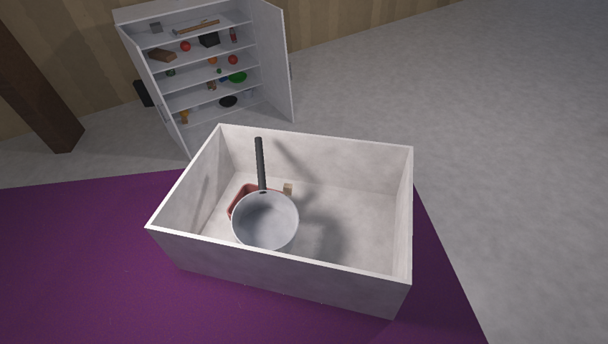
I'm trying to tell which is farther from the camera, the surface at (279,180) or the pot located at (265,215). the surface at (279,180)
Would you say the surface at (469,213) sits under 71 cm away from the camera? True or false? false
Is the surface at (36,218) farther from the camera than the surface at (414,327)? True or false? true
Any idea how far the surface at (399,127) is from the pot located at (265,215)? 172.9 cm
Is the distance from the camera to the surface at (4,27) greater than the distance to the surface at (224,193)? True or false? true
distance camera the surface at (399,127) 227.0 cm
